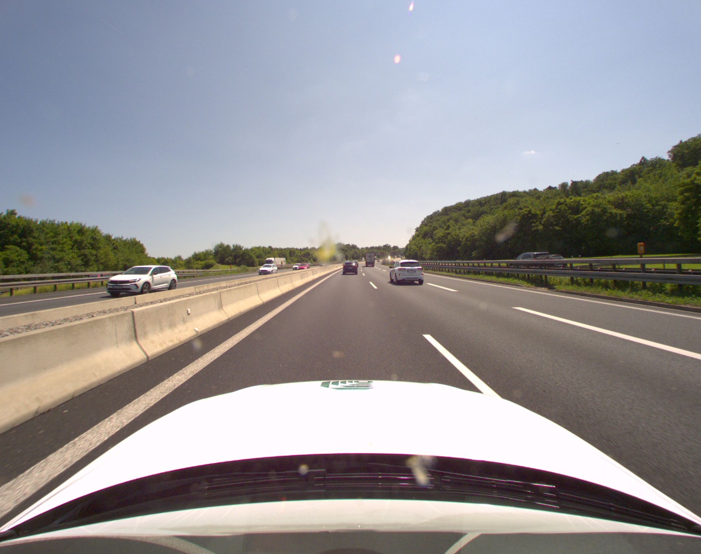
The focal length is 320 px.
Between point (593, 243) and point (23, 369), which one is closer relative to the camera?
point (23, 369)

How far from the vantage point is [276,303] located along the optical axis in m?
12.1

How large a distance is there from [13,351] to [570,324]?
9.71 metres

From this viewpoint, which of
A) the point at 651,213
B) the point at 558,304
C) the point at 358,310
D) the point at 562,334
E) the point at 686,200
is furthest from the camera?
the point at 651,213

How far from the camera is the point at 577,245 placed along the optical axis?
79867mm

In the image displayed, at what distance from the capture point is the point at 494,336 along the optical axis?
6573 mm

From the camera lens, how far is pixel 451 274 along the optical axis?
33.8 m

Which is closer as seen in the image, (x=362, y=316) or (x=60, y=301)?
(x=362, y=316)

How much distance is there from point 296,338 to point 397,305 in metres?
5.46

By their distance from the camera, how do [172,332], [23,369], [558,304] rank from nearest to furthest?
[23,369] → [172,332] → [558,304]

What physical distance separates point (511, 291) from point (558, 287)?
2652 mm

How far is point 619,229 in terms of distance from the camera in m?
72.0

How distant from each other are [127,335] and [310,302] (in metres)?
7.80

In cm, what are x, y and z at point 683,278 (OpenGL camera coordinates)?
(1109, -3, -1101)

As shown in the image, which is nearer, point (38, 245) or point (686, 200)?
point (686, 200)

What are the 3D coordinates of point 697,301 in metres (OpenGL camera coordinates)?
(10.61, -0.70, -10.14)

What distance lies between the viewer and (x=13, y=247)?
46.2 metres

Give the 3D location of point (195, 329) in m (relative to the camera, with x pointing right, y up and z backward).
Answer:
(-3.32, -1.09, -6.78)

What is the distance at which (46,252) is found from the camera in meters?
53.6

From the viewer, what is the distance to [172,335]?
5.98 metres

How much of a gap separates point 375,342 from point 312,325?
2.16 meters

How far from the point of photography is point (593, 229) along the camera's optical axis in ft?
240

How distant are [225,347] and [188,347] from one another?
78 centimetres
